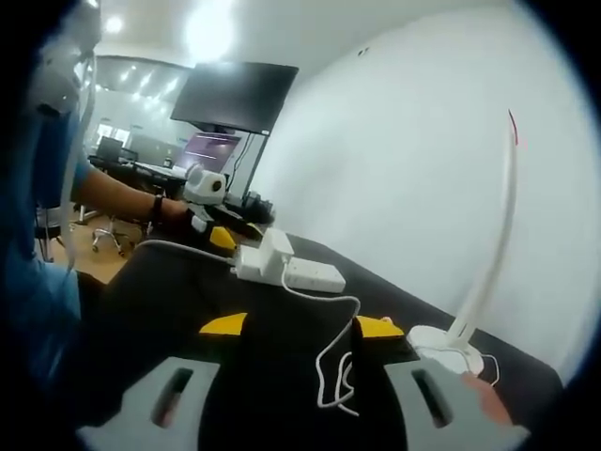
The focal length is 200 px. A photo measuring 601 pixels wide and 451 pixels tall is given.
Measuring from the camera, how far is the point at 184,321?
0.460 feet

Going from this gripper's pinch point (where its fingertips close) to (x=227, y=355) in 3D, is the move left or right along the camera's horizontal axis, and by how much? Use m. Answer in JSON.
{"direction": "left", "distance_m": 0.041}

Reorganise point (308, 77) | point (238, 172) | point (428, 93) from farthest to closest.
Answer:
point (238, 172) → point (308, 77) → point (428, 93)

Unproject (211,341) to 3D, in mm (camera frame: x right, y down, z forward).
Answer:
(-40, 51, 71)

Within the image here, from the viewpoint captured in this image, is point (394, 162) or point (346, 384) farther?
point (394, 162)

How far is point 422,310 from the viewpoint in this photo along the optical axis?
39.0 centimetres

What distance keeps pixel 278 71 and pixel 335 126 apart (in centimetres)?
59.9

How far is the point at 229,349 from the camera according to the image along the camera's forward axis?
0.068 meters

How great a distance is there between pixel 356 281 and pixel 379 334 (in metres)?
0.431

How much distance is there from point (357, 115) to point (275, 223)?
3.287ft

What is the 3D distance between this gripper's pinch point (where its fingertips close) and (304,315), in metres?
0.128

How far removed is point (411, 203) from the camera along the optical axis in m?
0.620

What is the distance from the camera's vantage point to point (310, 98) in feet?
5.743

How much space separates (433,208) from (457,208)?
0.296 ft

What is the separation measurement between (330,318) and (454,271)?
0.435 m

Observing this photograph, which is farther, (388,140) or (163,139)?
(163,139)

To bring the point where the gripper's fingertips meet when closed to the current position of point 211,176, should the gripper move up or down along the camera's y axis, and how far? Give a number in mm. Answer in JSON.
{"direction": "up", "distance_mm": 151}

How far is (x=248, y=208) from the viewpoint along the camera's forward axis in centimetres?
152.1

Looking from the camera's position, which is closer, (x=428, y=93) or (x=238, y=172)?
(x=428, y=93)

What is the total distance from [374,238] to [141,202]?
74.7 cm

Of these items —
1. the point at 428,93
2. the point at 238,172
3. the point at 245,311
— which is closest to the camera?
the point at 245,311

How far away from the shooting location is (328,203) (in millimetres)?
1055

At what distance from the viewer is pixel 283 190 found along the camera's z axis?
63.86 inches

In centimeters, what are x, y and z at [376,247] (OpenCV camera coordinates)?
(27.9, 7.7, 71.3)

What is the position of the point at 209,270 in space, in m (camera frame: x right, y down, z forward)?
(-0.137, 0.063, 0.267)

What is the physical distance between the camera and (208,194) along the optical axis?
338 millimetres

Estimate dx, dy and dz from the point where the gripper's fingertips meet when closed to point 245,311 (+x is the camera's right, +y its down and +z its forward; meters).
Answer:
(-0.075, 0.039, 0.074)
